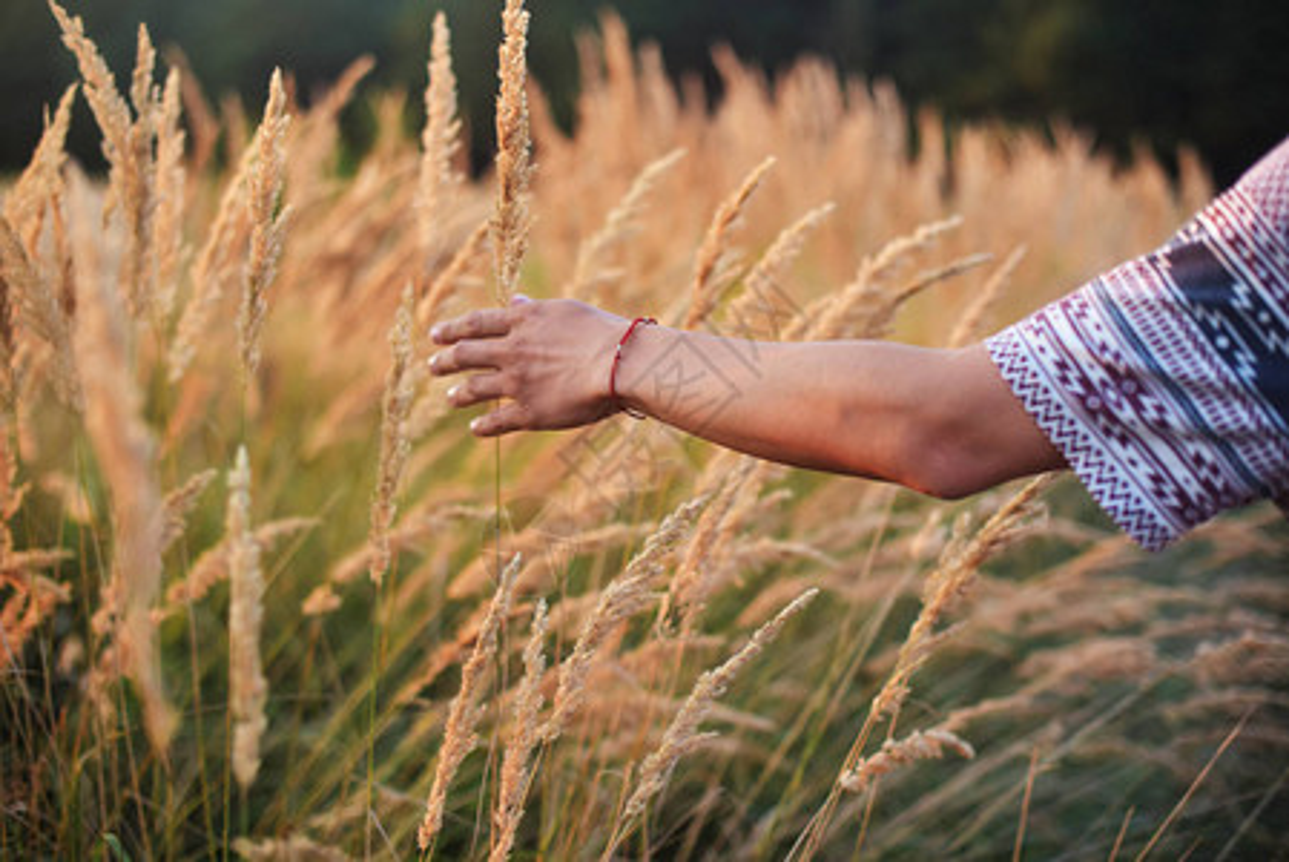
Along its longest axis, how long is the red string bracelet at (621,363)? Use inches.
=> Approx. 2.4 in
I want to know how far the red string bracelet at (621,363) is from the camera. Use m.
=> Approx. 1.085 m
